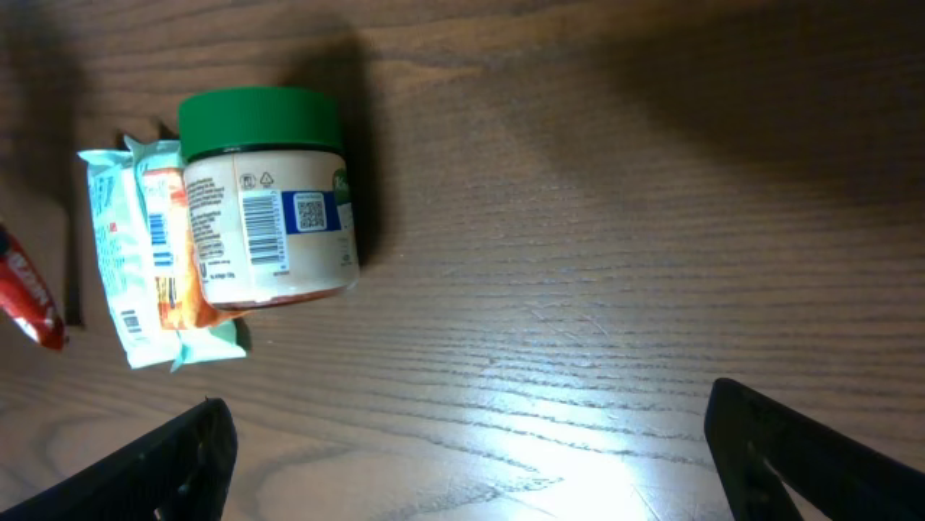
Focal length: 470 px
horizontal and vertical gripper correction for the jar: Left by 7.5 cm, then up by 2.6 cm
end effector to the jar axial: 10.4 cm
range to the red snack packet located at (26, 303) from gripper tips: 32.7 cm
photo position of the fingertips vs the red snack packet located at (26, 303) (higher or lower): Lower
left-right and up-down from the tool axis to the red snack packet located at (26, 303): Left by 26.6 cm, then down by 7.2 cm
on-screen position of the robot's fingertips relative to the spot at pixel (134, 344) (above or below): Below
